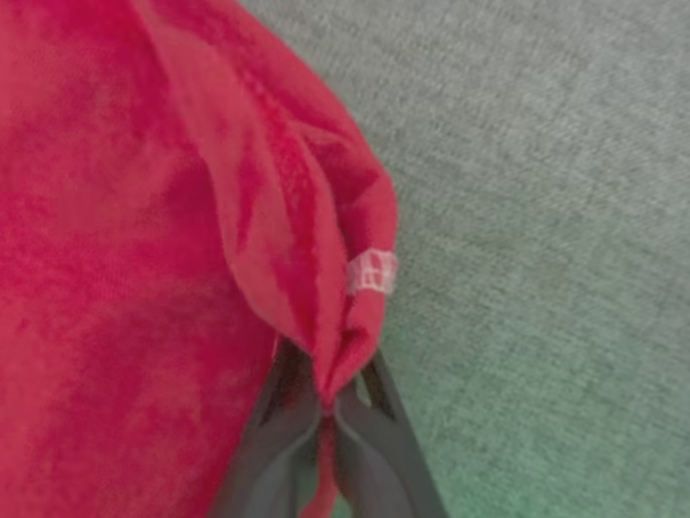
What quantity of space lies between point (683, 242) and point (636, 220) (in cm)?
1.2

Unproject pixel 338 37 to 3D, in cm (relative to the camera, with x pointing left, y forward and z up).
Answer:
(0.2, 11.5, 4.6)

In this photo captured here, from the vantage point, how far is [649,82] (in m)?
0.126

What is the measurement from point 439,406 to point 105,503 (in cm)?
6.7

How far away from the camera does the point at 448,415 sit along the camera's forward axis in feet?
0.394

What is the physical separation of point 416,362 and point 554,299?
0.106 ft

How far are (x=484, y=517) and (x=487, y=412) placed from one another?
0.022m

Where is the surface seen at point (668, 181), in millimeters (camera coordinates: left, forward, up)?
(-71, 126, 17)

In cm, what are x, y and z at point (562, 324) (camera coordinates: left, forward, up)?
(-4.6, 12.3, -1.4)

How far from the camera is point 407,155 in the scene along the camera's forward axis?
0.117 m

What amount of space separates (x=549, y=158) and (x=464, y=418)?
5.8 centimetres

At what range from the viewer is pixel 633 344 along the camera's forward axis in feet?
0.411

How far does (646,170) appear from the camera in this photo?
0.125m

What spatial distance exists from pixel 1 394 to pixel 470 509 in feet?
0.314

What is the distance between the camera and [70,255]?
101 millimetres

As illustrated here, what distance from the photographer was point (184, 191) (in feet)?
0.333

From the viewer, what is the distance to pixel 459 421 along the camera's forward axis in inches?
4.74

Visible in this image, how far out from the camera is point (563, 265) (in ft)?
0.401
